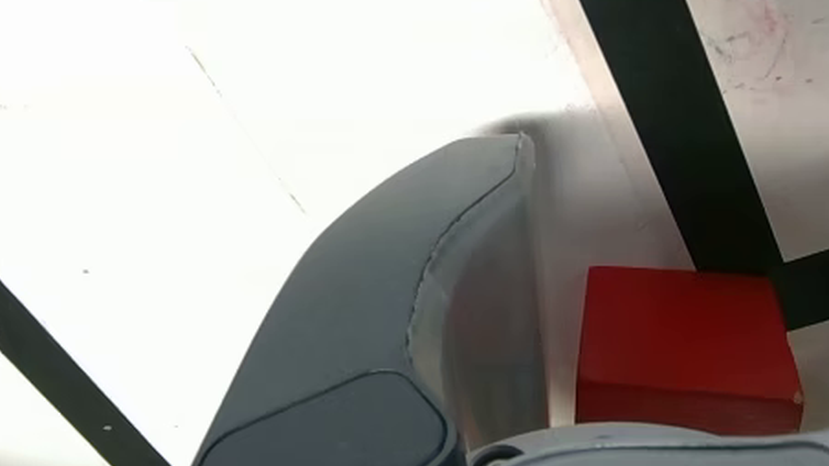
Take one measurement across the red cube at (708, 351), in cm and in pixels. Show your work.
Physical span ≈ 4.0 cm
Opposite edges: (579, 341), (793, 359)
Apparent span = √((793 − 579)² + (359 − 341)²) = 215 px
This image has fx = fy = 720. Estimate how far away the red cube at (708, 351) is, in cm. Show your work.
Distance = focal length × physical span / apparent span = 720 × 4.0 / 215 = 13.4 cm
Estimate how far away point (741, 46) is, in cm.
13.6
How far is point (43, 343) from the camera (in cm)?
19.9
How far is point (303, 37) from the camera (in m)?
0.146
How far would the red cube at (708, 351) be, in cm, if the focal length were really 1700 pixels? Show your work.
Distance = focal length × physical span / apparent span = 1700 × 4.0 / 215 = 31.6 cm
